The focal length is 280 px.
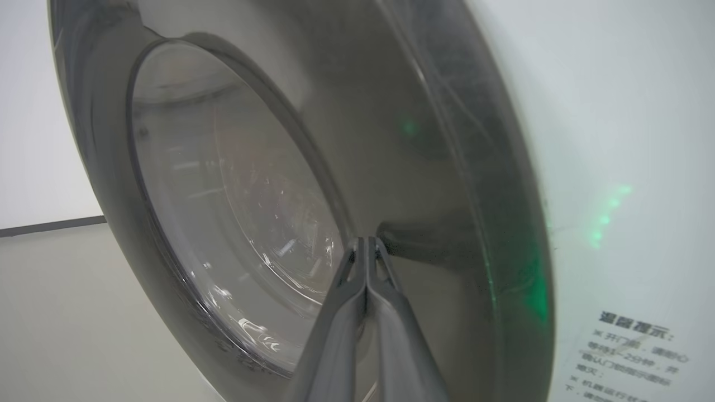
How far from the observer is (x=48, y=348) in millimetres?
612

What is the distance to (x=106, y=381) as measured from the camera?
1.966 feet

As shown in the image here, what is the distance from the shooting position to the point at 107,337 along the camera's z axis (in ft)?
2.233

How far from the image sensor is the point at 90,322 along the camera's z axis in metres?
0.693

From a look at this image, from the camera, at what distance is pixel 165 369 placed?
626 millimetres

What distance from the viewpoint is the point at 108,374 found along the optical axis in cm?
61.6

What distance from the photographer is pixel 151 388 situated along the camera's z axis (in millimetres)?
583

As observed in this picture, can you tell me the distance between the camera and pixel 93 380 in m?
0.601

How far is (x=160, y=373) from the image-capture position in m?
0.616

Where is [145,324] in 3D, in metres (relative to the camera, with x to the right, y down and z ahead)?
(-0.566, 0.345, 0.733)
